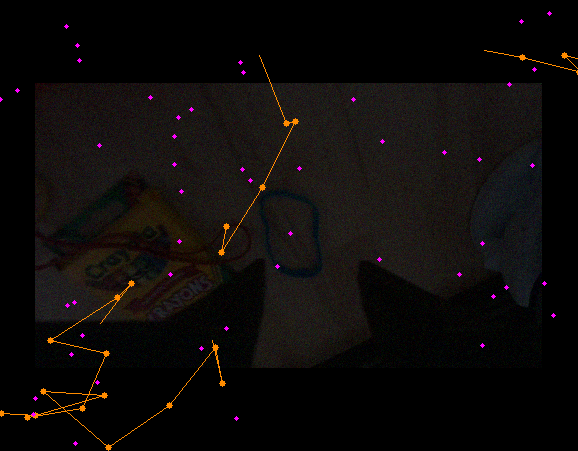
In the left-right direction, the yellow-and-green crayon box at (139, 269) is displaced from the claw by 10.1 centimeters to the left.
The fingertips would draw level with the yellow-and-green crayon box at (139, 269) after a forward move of 4.0 centimeters.
